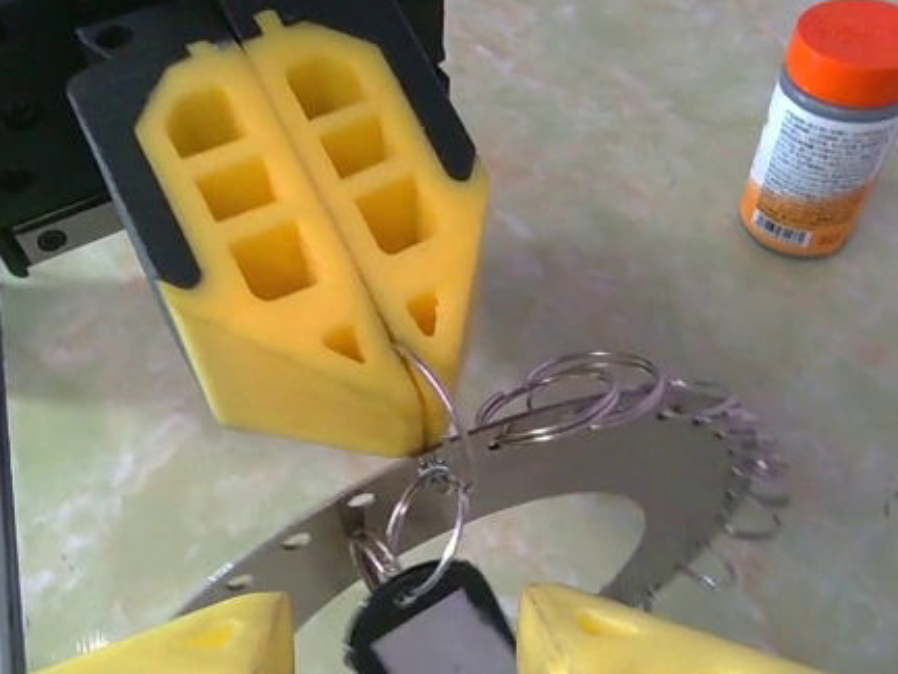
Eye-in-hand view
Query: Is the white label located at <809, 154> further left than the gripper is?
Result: no
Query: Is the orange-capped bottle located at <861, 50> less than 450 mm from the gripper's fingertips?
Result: yes
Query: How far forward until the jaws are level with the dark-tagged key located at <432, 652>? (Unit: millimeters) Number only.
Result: 12
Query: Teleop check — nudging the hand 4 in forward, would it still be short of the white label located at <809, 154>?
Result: yes
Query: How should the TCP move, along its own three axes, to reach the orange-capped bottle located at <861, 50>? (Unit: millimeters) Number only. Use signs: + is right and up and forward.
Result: (182, 33, 257)
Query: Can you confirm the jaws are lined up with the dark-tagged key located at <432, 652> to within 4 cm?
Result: yes
